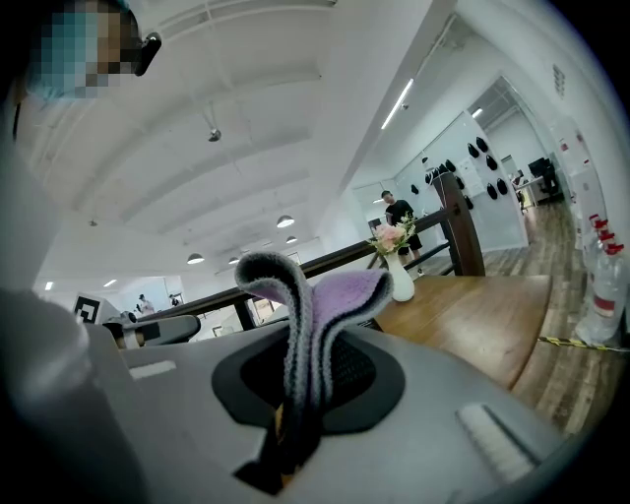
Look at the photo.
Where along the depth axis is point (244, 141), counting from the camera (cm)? 285.9
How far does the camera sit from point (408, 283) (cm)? 60.8
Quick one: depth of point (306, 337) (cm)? 7.5
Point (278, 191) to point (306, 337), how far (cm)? 540.3
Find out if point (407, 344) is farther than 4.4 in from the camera No
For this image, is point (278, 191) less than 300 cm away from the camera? No
